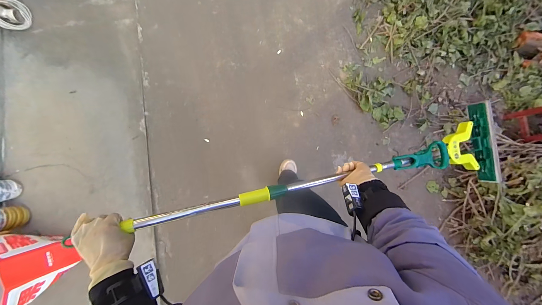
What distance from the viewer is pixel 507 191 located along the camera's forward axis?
124.4 cm

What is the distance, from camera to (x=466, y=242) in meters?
1.335

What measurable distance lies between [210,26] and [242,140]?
76.1 cm

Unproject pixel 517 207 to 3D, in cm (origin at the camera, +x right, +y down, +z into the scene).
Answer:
(127.1, 28.2, 120.0)

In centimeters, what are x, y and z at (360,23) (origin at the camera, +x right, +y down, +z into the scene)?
(57.4, -82.7, 149.2)

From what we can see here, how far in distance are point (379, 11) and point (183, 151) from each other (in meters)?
1.533

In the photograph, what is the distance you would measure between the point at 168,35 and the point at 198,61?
0.265 meters

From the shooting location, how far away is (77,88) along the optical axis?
1.472 meters

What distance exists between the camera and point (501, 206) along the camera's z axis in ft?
4.059

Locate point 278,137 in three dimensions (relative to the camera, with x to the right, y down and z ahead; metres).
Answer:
(0.047, -0.092, 1.442)

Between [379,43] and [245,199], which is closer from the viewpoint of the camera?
[245,199]

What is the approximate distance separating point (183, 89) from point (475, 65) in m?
1.844

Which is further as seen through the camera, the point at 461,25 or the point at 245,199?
the point at 461,25

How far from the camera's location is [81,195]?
1.387m

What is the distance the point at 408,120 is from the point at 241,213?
1.179 meters

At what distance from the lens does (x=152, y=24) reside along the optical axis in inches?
59.53

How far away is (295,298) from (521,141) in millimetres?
1775

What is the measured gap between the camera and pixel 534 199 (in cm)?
116.9

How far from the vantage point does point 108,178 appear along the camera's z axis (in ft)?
4.594

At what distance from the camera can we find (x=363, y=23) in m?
1.492
